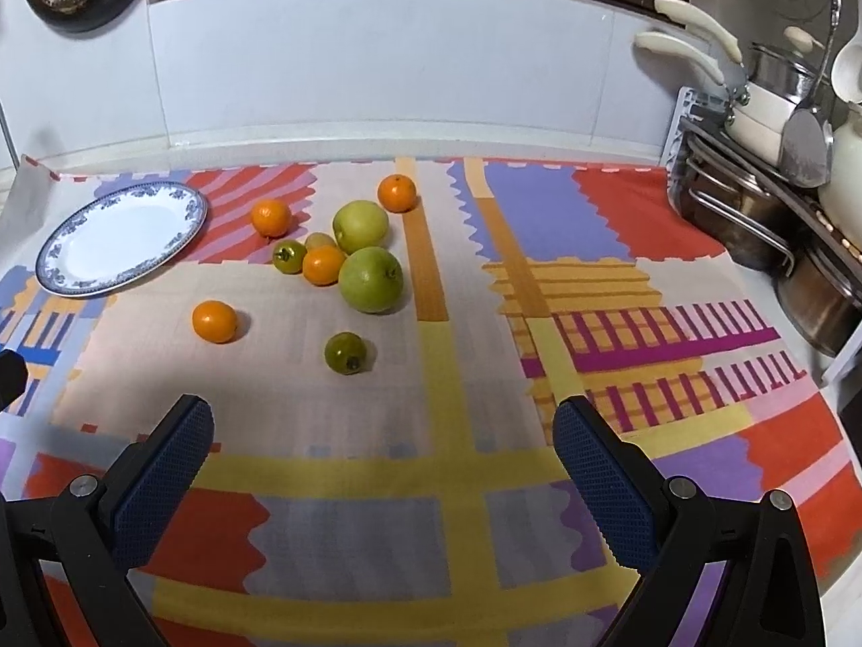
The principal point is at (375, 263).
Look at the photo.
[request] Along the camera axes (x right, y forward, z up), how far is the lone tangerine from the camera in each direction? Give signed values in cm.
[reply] [-12.0, 27.8, -3.3]
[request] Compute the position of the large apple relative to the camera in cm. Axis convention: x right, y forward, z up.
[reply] [-0.8, 29.4, -0.2]
